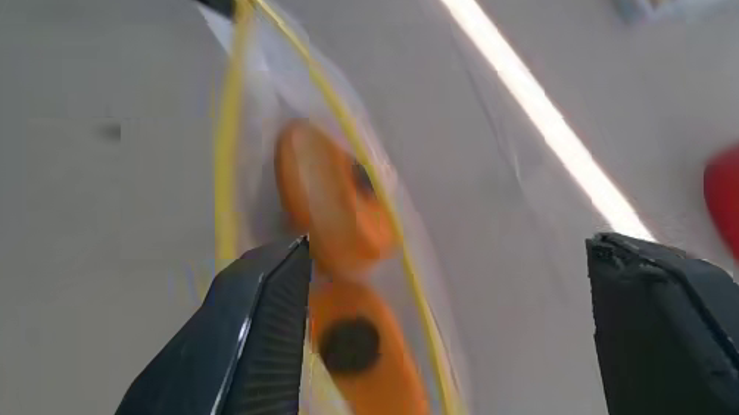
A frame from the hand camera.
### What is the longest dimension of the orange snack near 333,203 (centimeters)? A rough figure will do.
7cm

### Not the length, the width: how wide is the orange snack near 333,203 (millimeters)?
37mm

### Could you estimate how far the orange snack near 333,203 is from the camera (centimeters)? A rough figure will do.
25cm

